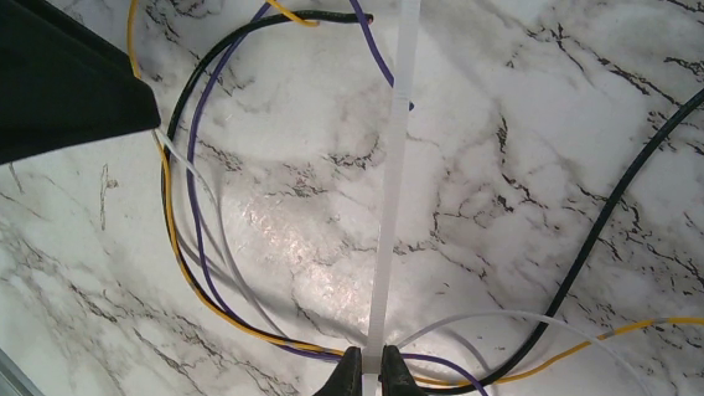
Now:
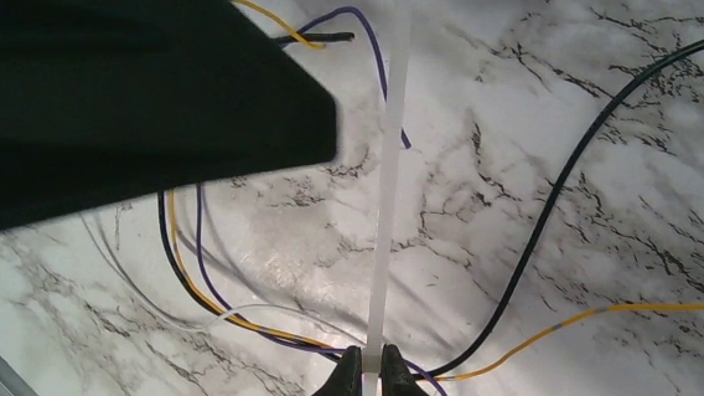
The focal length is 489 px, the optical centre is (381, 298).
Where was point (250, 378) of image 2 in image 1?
[243, 374]
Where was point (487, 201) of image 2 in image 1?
[510, 206]
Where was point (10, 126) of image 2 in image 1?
moved
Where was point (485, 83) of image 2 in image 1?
[516, 70]
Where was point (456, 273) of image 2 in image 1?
[470, 283]
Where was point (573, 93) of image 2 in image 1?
[619, 88]
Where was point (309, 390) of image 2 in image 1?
[305, 392]
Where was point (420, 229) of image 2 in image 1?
[432, 231]
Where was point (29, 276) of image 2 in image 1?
[10, 250]
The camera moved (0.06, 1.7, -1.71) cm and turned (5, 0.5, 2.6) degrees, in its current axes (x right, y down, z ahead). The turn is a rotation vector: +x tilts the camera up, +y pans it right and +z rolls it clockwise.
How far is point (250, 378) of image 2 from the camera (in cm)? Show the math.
Same point in image 1: (243, 374)
Lens distortion: small
With the camera's turn undone = (243, 374) rotated by (-5, -0.5, -2.6) degrees = (240, 425)
Disparity in y = 425 - 378 = 47 px
Pixels from centre = 425 - 298 = 127 px
Depth = (focal length * move down - pixels from centre * move ahead) / disparity = (489 * 1.7 - 127 * (-1.71)) / 47 = (831.3 - (-217.17)) / 47 = 1048.47 / 47 = 22.3 cm
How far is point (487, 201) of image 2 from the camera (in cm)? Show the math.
Same point in image 1: (510, 206)
Lens distortion: small
With the camera's turn undone = (510, 206) rotated by (-5, -0.5, -2.6) degrees = (501, 244)
Disparity in y = 244 - 201 = 43 px
Pixels from centre = 244 - 298 = -54 px
Depth = (focal length * move down - pixels from centre * move ahead) / disparity = (489 * 1.7 - (-54) * (-1.71)) / 43 = (831.3 - 92.34) / 43 = 738.96 / 43 = 17.2 cm
